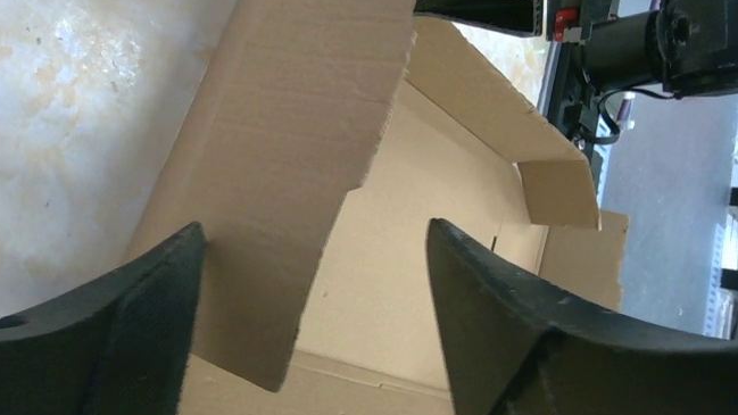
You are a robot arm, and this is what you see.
Moving straight along its axis, the tool tip reaches the level of the box at 332,151 after 0.018 m.
With respect to the gripper tips, the lateral displacement of the box at 332,151 is 0.004 m right.
